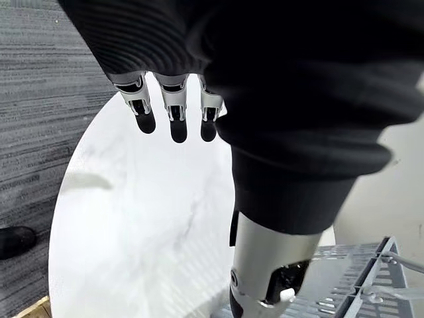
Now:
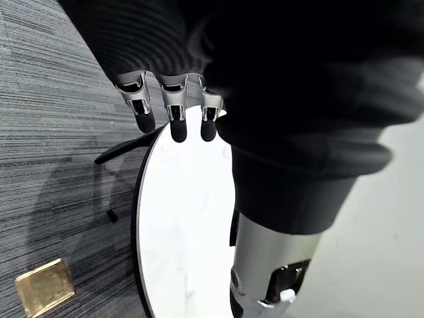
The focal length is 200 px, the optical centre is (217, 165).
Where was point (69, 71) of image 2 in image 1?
[17, 67]
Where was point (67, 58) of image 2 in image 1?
[13, 52]
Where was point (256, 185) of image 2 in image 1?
on the gripper
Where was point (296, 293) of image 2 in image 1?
on the gripper
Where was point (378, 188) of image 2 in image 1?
out of view
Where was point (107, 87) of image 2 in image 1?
[72, 75]
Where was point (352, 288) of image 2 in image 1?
out of view
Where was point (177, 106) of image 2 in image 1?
on the gripper
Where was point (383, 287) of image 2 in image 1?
out of view
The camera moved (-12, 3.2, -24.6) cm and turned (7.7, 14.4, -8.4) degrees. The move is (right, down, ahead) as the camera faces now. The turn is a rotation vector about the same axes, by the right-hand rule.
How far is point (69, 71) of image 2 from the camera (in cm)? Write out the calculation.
Same point in image 1: (17, 67)
Lens distortion: small
Corrected for the turn = (17, 67) rotated by (-7.7, -14.4, 8.4) degrees = (-73, 33)
Parallax in x = -73 − 69 = -142 px
Pixels from centre = -73 − 217 = -290 px
Depth = (focal length × move right − pixels from centre × move ahead) / parallax = (200 × (-12) − (-290) × (-24.6)) / (-142) = (-2400 − 7134) / (-142) = -9534 / (-142) = 67.1 cm
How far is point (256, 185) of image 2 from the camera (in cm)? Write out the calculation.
Same point in image 1: it moves with the camera, so can't triangulate
Depth ≈ 6.2 cm
